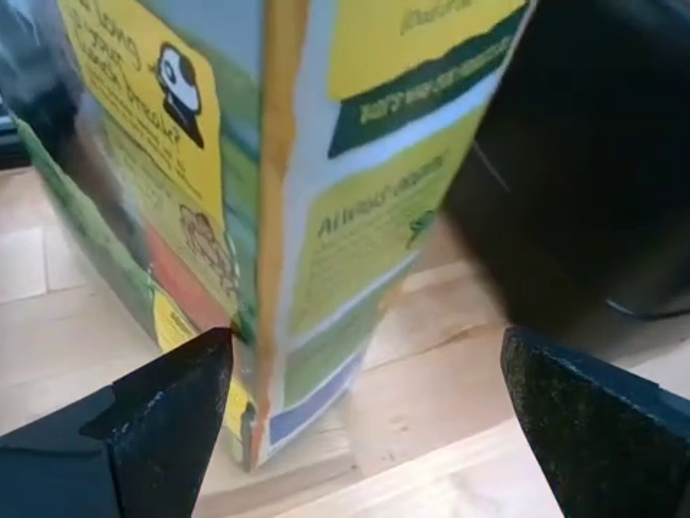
The estimated depth of pixel x=145, y=107 from the camera is 9 cm.
Pixel x=65, y=28 appears at a camera distance of 9 cm.
Measured in 3D, the distance from pixel x=268, y=179 to pixel x=360, y=406 is 19 cm.
Pixel x=55, y=78 lies at roughly 12 cm from the camera.
The depth of pixel x=470, y=184 is 29 cm.
Between pixel x=360, y=406 and pixel x=268, y=179, the lens is nearest to pixel x=268, y=179.
The estimated depth of pixel x=460, y=417 from the camera is 24 cm.
